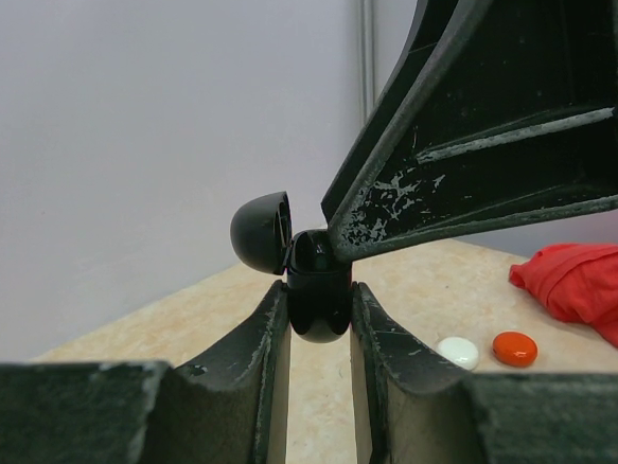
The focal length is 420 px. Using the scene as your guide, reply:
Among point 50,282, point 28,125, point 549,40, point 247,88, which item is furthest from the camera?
point 247,88

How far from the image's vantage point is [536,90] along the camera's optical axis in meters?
0.104

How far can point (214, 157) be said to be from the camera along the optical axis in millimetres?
700

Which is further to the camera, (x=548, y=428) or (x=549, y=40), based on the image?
(x=549, y=40)

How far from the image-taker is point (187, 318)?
2.048ft

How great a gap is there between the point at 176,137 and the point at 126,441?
0.663 meters

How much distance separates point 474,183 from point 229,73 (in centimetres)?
64.4

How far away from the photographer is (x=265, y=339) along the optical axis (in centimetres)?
9.4

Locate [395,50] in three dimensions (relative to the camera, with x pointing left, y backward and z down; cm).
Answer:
(-17.7, -83.8, -36.9)

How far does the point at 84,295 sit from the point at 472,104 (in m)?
0.628

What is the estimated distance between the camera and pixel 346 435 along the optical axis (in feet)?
1.324

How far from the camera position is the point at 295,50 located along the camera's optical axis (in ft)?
2.501

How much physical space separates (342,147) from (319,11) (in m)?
0.272

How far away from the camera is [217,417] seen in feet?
0.155

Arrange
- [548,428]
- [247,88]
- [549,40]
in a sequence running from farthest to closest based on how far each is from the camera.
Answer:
[247,88] → [549,40] → [548,428]

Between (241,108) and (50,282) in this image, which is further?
(241,108)

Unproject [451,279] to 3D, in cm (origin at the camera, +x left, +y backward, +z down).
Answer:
(-23.0, -66.2, 7.6)

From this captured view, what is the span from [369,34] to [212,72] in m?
0.374

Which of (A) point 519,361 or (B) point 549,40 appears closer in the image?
(B) point 549,40

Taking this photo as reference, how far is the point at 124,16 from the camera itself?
555 mm

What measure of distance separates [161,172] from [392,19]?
545 mm

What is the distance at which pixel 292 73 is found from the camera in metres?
0.771

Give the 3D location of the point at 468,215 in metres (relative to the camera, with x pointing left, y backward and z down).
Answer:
(-0.045, -0.115, -0.005)
